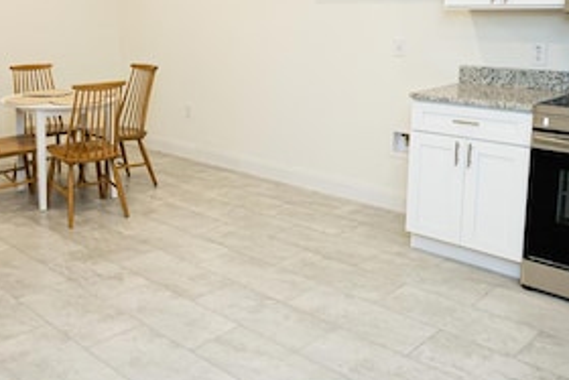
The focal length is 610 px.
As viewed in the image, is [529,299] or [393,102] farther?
[393,102]

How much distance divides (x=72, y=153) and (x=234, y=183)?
1454 mm

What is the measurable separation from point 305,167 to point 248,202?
610 millimetres

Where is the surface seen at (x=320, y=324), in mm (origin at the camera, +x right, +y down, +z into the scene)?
(131, 579, 2938)

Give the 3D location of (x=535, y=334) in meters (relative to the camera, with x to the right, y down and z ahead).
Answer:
(1.04, 0.59, 3.02)

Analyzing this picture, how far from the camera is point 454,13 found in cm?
393

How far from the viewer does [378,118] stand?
4421mm

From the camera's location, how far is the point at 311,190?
4.88 m

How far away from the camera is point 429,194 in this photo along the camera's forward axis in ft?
12.0

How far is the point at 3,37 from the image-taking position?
16.4ft

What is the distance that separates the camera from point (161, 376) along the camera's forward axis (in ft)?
8.06

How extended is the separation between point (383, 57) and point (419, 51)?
27 centimetres

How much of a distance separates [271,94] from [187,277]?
2.13 metres

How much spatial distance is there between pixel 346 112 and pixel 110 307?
2.36 metres

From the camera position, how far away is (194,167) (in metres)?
5.43

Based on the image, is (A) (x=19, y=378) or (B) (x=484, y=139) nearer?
(A) (x=19, y=378)

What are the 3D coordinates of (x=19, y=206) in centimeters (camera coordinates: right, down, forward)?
(-191, 13, 420)

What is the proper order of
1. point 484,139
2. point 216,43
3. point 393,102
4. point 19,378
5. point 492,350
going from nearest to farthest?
point 19,378
point 492,350
point 484,139
point 393,102
point 216,43

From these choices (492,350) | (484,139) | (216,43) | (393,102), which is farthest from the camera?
(216,43)

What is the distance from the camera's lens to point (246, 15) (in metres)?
4.97

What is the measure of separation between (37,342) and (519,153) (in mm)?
2448

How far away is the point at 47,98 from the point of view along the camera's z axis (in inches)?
166

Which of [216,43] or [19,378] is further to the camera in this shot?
[216,43]
